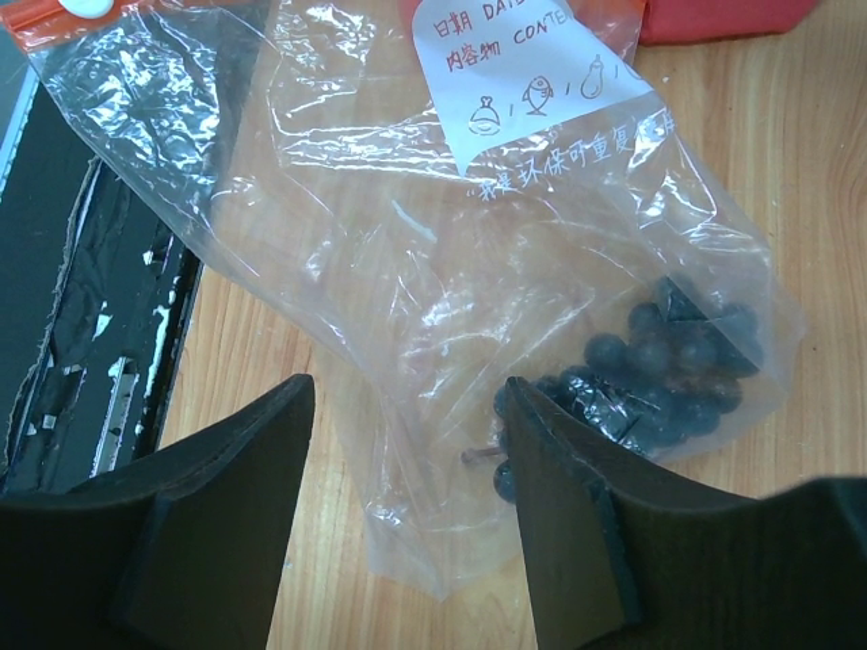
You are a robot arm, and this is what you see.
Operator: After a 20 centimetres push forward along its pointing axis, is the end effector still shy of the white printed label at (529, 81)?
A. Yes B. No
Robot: B
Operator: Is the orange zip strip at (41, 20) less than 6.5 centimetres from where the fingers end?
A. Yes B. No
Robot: B
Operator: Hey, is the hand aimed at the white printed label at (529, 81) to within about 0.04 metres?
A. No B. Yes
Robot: A
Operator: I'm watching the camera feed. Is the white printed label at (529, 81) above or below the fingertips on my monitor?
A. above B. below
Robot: A
